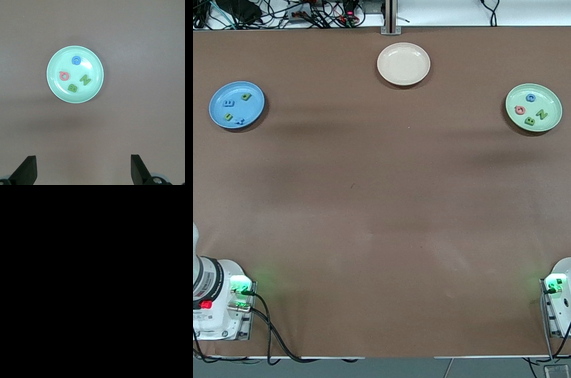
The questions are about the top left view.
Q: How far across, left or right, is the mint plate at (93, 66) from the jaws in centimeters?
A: 1.2 centimetres right.
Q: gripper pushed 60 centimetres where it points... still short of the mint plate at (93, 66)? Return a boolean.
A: False
